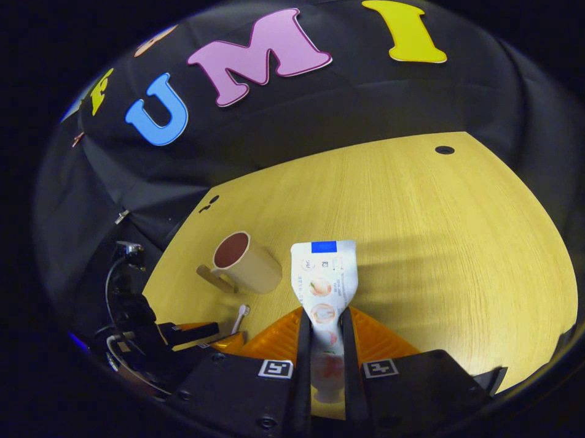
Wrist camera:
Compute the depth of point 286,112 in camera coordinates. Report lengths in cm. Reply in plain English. The camera sees point 286,112 at a depth of 54.0 cm.
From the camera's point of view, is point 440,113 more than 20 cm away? Yes
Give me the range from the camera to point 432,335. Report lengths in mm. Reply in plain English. Along the camera's viewing axis, point 432,335 is 153 mm out.
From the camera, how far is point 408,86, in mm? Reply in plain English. From the viewpoint of this photo, point 408,86 is 369 mm away.
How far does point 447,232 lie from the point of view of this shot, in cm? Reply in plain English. From where the picture was taken, point 447,232 is about 24.5 cm away.
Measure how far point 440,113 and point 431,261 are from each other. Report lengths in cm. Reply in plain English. A string stretched from point 440,113 to point 431,261 would measure 54.3 cm.
